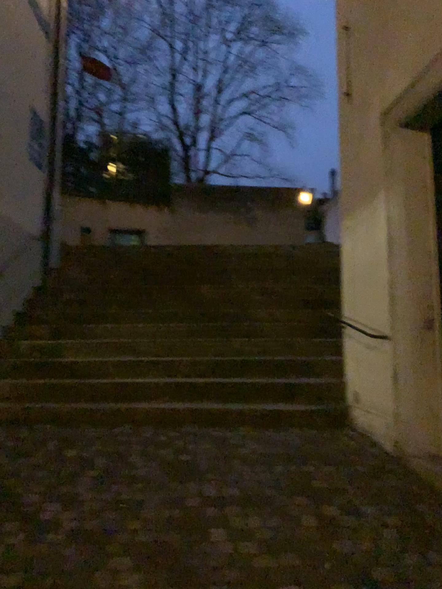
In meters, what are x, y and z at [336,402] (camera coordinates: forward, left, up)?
(4.10, -0.97, -0.96)

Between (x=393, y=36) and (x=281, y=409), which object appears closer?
(x=393, y=36)

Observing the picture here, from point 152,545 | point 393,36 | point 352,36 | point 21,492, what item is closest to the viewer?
point 152,545

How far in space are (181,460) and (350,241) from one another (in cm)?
197

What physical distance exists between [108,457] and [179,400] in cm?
115

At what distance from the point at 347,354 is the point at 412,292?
3.10 feet

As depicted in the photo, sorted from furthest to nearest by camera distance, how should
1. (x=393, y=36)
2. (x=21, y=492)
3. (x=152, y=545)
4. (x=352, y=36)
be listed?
(x=352, y=36) → (x=393, y=36) → (x=21, y=492) → (x=152, y=545)

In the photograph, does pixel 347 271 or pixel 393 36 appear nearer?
pixel 393 36

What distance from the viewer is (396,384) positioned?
3.01 meters

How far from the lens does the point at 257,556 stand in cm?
203

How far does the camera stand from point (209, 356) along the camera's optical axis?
4.89 meters

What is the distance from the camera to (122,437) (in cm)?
338

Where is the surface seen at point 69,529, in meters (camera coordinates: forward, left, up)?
(2.22, 0.68, -1.09)

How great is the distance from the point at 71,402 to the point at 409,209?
3.03 metres

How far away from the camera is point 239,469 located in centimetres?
286

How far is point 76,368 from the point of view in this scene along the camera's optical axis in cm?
465

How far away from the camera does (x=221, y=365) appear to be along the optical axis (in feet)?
15.5

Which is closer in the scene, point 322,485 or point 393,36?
point 322,485

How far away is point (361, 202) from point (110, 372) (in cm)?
268

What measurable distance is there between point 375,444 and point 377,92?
2333mm

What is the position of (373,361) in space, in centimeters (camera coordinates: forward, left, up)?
(331, -103, -49)

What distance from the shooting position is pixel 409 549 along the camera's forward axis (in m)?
2.08

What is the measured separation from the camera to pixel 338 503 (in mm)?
2451
